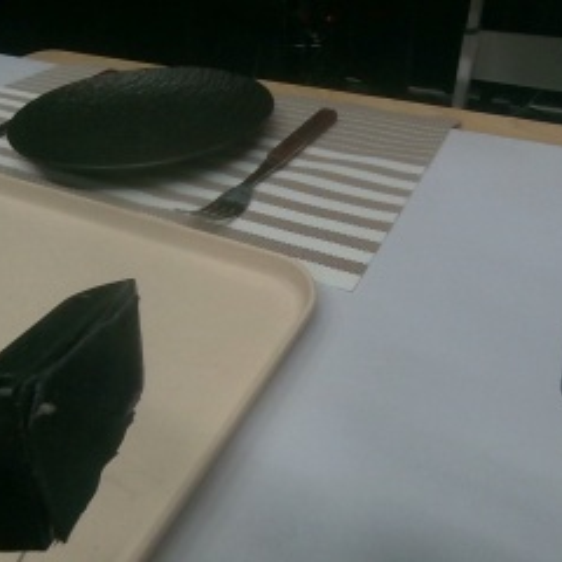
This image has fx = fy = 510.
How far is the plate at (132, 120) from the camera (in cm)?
39.2
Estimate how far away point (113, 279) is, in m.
0.276
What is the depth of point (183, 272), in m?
0.280
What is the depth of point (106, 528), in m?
0.173
